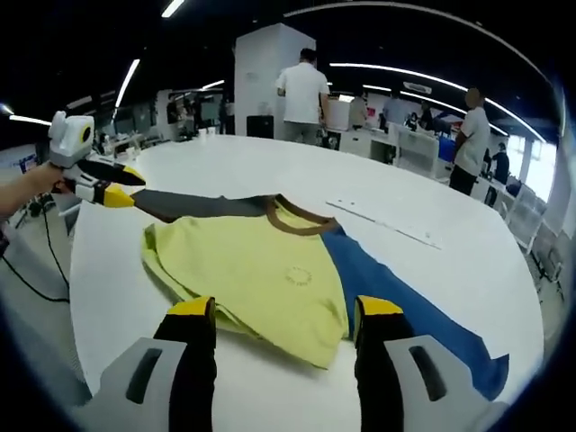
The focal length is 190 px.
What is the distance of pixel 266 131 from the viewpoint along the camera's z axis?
8.482 feet

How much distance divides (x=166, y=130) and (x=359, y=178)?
5.861m

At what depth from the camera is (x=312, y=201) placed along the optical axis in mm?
450

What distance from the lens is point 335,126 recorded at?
217.9 centimetres

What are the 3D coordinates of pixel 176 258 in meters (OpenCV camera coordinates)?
(-0.158, 0.062, 0.242)

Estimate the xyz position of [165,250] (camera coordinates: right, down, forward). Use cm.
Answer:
(-17.5, 5.0, 23.6)

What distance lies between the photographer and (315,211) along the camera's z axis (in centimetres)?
40.6

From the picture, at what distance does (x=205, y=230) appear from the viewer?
31.7 centimetres

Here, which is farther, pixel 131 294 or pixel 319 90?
pixel 319 90

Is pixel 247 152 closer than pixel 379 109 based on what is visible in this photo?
Yes

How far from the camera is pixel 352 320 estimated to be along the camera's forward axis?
0.178 meters

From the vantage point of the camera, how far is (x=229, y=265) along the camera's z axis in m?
0.251

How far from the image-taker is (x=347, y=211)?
410 mm

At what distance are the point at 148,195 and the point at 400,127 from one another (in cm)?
215.7

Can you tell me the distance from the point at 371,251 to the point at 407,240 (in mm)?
100

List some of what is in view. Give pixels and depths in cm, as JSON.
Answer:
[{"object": "blue sleeve", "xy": [407, 309], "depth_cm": 18.8}, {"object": "garment", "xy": [261, 270], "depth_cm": 25.2}, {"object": "dark grey sleeve", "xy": [193, 205], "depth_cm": 40.0}, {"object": "white round table", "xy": [224, 163], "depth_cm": 70.1}]

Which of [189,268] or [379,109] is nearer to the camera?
[189,268]

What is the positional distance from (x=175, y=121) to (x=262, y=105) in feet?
10.490
